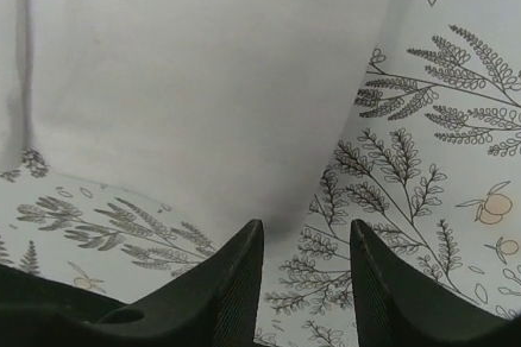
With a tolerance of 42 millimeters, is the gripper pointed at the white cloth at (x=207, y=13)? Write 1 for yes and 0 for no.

0

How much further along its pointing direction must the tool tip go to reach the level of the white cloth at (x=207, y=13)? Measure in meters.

0.048

